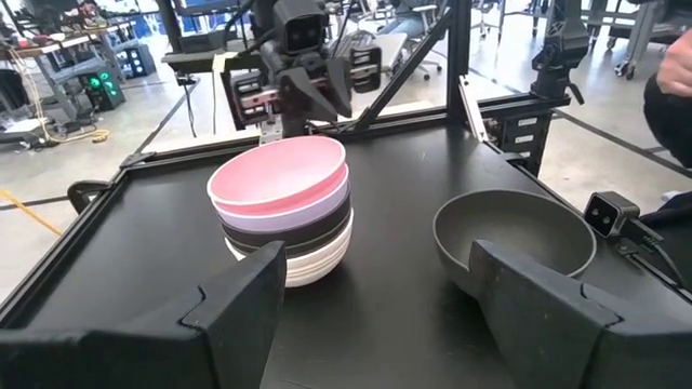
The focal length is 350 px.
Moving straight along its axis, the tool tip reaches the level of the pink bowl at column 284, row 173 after 323 millimeters.
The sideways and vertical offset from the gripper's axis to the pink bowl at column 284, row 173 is 91 millimeters to the left and 65 millimeters down.
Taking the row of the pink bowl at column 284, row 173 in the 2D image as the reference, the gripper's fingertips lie below it.
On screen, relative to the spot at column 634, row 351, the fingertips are higher.
